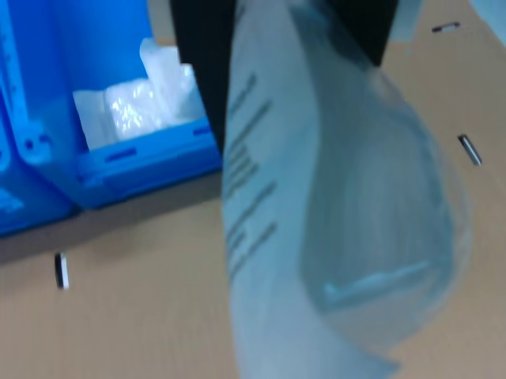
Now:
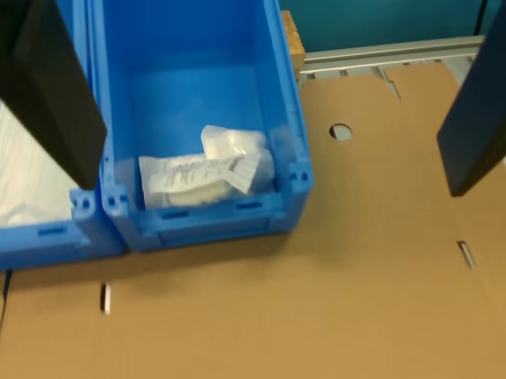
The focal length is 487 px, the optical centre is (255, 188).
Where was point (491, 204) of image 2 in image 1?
[492, 89]
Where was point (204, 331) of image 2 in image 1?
[181, 284]
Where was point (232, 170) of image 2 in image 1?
[181, 90]
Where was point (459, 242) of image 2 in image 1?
[461, 137]
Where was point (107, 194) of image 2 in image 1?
[21, 136]
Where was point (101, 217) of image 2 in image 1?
[22, 168]
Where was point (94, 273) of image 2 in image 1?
[44, 243]
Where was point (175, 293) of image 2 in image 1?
[141, 247]
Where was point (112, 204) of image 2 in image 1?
[30, 149]
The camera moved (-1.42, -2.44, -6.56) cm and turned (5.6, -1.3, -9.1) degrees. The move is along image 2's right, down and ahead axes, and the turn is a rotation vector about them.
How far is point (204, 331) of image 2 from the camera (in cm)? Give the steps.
Match in image 1: (181, 284)
Lens distortion: small
With the camera's turn undone = (181, 284) rotated by (-5.6, 1.3, 9.1) degrees = (172, 321)
Disparity in x = 172 − 204 = -32 px
Pixels from centre = 172 − 255 = -83 px
Depth = (focal length × move right − pixels from centre × move ahead) / disparity = (487 × (-1.42) − (-83) × (-6.56)) / (-32) = (-691.54 − 544.48) / (-32) = -1236.02 / (-32) = 38.6 cm
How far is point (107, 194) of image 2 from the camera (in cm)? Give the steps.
Match in image 1: (21, 136)
Lens distortion: small
With the camera's turn undone = (21, 136) rotated by (-5.6, 1.3, 9.1) degrees = (44, 149)
Disparity in x = 44 − 107 = -63 px
Pixels from centre = 44 − 255 = -211 px
Depth = (focal length × move right − pixels from centre × move ahead) / disparity = (487 × (-1.42) − (-211) × (-6.56)) / (-63) = (-691.54 − 1384.16) / (-63) = -2075.7 / (-63) = 32.9 cm
